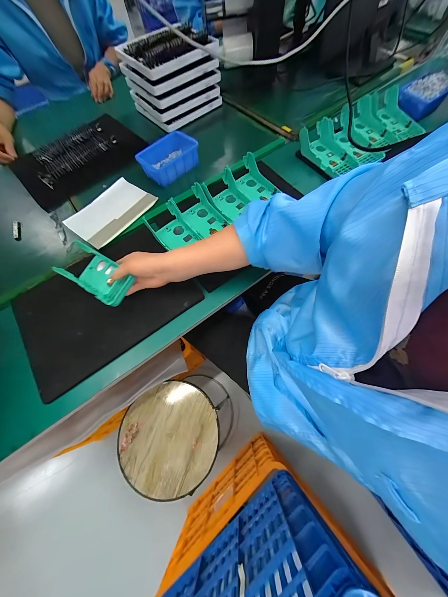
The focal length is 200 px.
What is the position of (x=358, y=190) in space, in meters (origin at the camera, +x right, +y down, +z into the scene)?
(0.149, -0.121, 0.224)

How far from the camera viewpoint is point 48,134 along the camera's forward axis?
0.720m

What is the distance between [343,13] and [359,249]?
2.687 feet

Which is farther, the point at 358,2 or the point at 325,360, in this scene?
the point at 358,2

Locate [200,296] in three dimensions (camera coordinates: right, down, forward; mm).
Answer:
(-50, -5, 429)

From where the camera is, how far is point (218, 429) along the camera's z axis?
57.8 centimetres

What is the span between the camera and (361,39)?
0.623 m

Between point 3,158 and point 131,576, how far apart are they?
186.8 centimetres

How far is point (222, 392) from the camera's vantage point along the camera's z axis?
3.366 ft

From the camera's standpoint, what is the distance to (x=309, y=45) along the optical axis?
0.571m

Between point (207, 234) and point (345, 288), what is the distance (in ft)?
1.133

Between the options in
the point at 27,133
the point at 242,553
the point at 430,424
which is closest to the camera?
the point at 430,424

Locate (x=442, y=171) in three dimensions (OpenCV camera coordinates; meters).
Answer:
(0.148, -0.087, 0.137)

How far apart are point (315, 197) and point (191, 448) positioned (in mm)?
663

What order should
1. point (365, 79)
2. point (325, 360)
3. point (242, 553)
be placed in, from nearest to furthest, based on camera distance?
point (325, 360)
point (242, 553)
point (365, 79)

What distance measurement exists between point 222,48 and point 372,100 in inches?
19.02

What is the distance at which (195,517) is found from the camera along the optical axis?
0.723 meters

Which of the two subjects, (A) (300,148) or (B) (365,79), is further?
(B) (365,79)

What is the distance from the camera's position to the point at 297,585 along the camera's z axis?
279mm

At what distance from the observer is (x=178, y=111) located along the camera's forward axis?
2.012 ft

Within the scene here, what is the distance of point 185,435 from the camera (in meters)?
0.576

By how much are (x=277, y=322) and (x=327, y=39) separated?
839mm
